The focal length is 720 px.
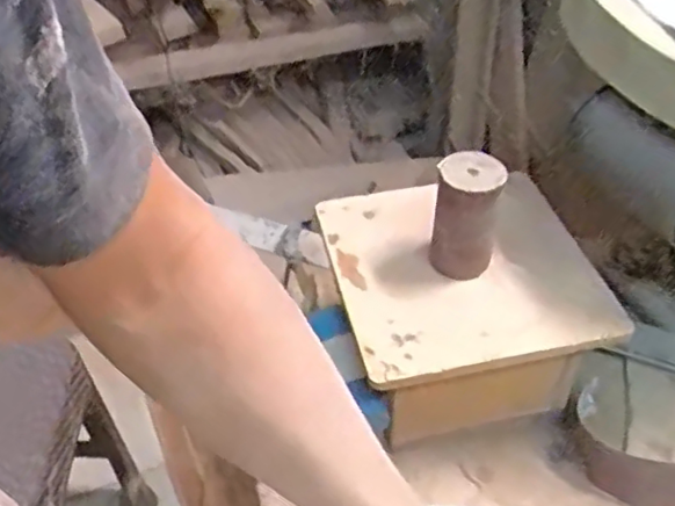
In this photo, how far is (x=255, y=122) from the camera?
159.8cm

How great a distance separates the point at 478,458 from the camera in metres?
0.60

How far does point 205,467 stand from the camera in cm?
137.3

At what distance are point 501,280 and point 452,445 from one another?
0.15m

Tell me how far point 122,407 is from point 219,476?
8.84 inches

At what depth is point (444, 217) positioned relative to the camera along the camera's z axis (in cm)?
53.3

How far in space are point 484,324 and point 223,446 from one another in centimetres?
24.5

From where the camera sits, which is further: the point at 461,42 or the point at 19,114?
the point at 461,42

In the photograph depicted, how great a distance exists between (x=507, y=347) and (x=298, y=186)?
112.2 cm

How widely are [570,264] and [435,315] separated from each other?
0.395ft

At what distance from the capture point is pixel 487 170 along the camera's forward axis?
1.668 feet

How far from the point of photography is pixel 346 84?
5.313 feet

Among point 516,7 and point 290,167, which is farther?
point 290,167

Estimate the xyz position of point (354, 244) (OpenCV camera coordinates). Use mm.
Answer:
(14, -7, 602)

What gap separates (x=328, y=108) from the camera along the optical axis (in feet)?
5.40

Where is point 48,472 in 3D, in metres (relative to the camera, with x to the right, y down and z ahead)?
(-0.349, 0.265, 0.871)

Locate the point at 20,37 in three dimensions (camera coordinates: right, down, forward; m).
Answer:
(-0.104, -0.070, 0.236)

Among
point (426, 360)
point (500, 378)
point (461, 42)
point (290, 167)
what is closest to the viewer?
point (426, 360)

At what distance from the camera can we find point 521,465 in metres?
0.59

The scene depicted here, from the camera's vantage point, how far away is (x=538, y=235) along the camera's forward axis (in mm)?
583

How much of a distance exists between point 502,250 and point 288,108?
1153mm

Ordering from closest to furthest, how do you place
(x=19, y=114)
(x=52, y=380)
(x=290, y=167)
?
(x=19, y=114), (x=52, y=380), (x=290, y=167)

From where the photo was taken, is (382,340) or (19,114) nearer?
(19,114)
